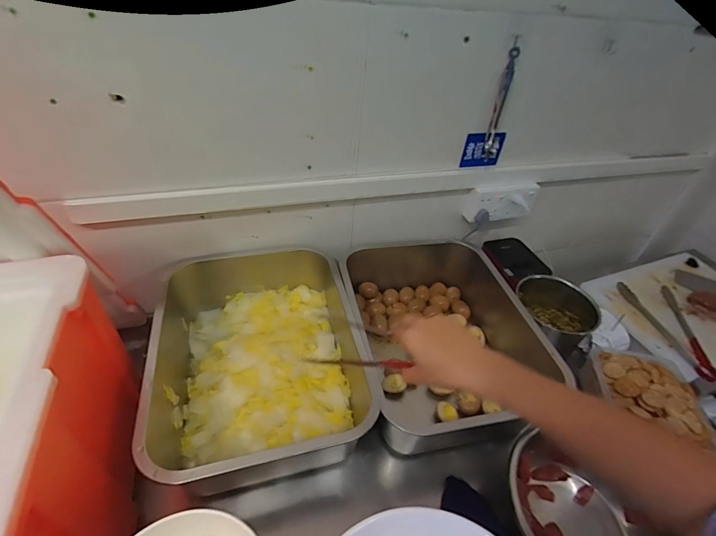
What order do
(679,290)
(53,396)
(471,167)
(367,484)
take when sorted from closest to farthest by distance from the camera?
(53,396)
(367,484)
(471,167)
(679,290)

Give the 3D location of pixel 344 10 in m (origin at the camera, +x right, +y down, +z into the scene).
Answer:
(-0.020, -0.392, 0.567)

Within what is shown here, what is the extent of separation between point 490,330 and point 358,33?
2.129 feet

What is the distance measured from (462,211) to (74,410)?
0.83 m

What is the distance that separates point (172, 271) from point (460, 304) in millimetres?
635

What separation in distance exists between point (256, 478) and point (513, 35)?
34.05 inches

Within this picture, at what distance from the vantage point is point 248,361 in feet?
2.34

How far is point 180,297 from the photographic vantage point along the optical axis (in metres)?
0.74

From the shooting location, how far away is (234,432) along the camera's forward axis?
0.63 metres

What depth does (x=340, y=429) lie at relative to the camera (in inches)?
25.68

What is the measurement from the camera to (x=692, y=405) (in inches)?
25.45

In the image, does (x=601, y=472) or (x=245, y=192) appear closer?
(x=601, y=472)

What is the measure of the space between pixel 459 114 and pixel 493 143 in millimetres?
99

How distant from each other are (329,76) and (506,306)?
1.850ft

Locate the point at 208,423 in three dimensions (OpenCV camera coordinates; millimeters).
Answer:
(-260, 270, 647)

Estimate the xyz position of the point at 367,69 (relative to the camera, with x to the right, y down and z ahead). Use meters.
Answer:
(0.017, -0.339, 0.637)

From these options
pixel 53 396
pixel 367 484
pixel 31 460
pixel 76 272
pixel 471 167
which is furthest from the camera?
pixel 471 167

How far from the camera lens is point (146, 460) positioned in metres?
0.47

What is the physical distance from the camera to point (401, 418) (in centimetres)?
70.0

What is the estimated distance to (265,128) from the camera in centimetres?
66.4

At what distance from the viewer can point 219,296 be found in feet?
2.75

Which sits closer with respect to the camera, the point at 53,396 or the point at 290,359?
the point at 53,396

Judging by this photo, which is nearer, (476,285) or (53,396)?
(53,396)
